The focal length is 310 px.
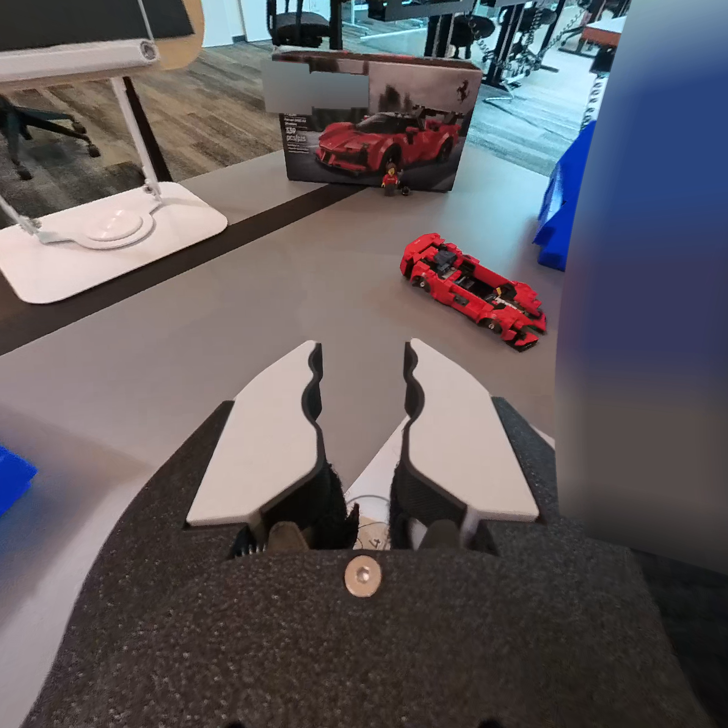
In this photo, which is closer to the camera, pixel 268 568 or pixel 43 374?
pixel 268 568

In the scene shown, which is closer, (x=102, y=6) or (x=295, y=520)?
(x=295, y=520)

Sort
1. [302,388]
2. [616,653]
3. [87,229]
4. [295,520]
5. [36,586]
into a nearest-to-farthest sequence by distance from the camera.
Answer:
[616,653], [295,520], [302,388], [36,586], [87,229]

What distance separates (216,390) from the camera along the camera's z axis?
0.26 meters

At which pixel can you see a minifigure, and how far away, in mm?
(390,179), 454 mm

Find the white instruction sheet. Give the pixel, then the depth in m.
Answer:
(378, 465), 0.233 m

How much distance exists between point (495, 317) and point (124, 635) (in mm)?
317

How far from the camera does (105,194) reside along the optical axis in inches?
65.63

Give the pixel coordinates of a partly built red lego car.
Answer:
[473,287]

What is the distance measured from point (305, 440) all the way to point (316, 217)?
416 mm

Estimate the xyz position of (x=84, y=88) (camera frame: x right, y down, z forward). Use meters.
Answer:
(-2.314, -2.283, 2.531)

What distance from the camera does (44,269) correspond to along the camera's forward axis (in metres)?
0.33

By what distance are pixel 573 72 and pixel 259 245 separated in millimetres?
5600

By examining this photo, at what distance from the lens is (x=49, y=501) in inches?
8.08

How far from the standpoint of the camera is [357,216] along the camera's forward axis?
1.429 feet

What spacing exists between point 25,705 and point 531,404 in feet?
1.21

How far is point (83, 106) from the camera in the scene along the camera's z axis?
2.33 meters

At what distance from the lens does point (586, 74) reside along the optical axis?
3.73 meters

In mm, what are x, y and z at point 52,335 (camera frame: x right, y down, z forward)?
(-289, -27, 284)

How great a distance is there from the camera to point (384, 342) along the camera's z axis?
0.30 metres
